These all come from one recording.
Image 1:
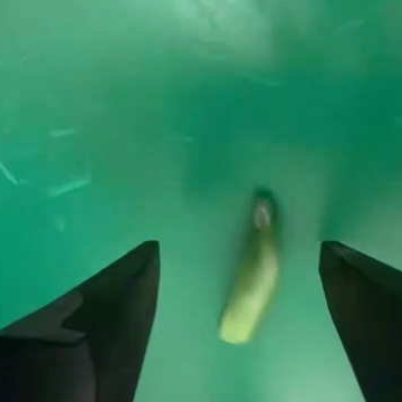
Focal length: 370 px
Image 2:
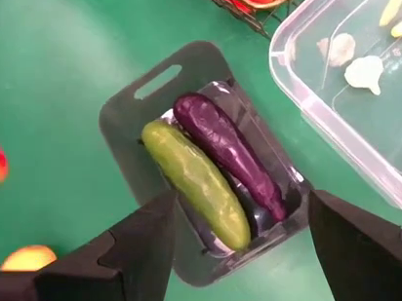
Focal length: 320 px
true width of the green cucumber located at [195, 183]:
44 millimeters
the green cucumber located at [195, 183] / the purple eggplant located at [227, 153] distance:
44 millimeters
